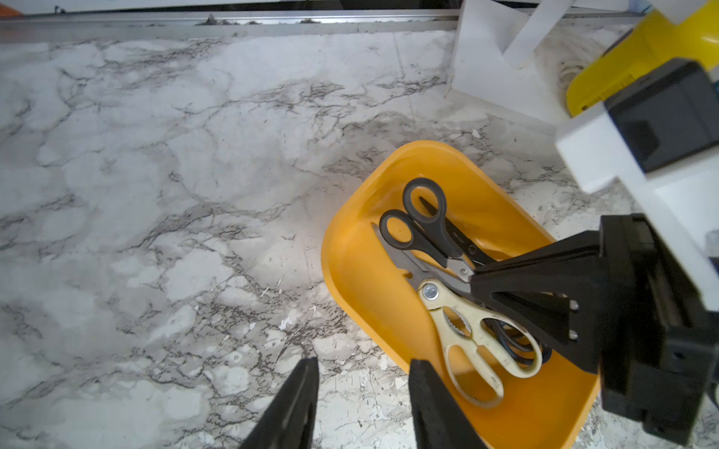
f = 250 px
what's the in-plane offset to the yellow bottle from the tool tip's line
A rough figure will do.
27 cm right / 13 cm up
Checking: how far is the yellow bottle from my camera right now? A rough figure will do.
23 cm
